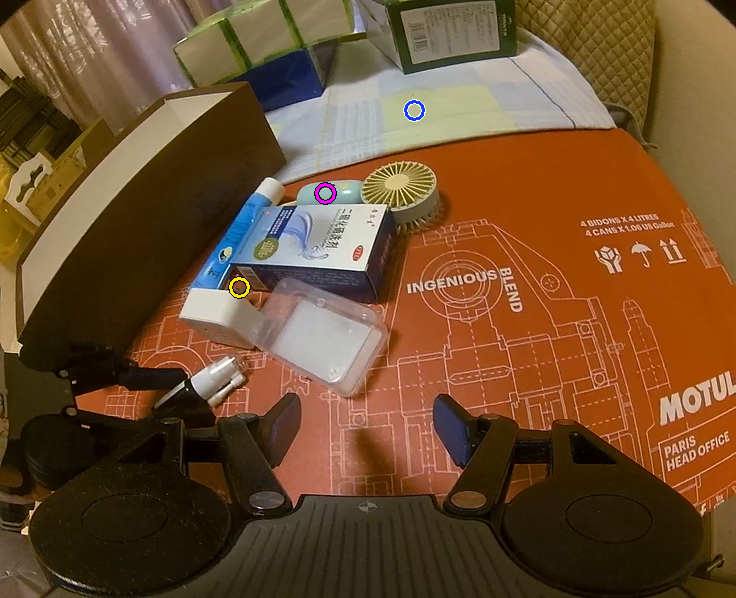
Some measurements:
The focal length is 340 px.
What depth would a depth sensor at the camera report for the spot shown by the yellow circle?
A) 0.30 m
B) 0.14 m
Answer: A
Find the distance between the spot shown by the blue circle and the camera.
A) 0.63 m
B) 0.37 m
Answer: B
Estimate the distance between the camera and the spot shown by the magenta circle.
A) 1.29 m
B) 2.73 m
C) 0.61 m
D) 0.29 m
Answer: D
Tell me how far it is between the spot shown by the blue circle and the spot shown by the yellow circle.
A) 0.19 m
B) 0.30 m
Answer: B
